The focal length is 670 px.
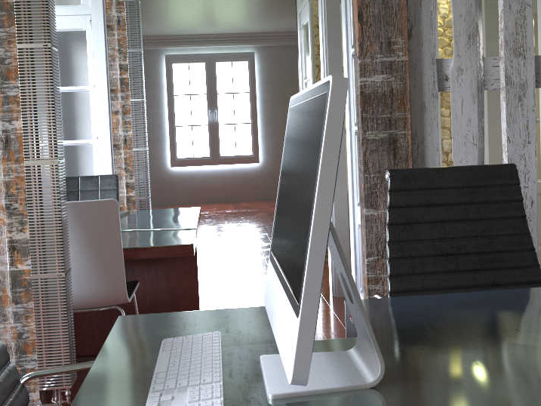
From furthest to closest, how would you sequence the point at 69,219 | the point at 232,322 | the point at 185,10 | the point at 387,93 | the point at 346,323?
1. the point at 185,10
2. the point at 69,219
3. the point at 387,93
4. the point at 346,323
5. the point at 232,322

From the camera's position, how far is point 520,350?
1219 mm

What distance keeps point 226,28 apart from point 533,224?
9.33m

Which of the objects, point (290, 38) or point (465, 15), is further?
point (290, 38)

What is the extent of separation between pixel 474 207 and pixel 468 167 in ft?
0.41

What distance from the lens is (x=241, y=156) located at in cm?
1194

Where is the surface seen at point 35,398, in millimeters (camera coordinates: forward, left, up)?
(2403, 827, -689)

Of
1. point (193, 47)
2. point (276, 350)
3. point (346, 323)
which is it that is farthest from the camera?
point (193, 47)

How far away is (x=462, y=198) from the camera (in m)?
2.06

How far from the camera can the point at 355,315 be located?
1.16 metres

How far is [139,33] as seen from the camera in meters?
5.33

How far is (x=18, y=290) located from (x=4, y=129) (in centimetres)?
56

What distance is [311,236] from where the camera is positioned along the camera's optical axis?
2.88ft

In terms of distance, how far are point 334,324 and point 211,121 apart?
323 inches

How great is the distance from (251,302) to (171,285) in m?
1.17

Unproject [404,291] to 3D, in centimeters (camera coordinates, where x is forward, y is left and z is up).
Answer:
(200, -40, -26)

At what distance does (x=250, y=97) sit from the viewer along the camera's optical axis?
1185 cm

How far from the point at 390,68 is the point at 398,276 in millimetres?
753

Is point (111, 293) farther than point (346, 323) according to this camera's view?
Yes

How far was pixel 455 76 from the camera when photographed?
2.38 meters

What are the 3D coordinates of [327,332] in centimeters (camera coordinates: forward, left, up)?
(390, -33, -75)

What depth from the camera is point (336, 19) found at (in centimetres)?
453

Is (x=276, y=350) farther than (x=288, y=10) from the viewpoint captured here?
No
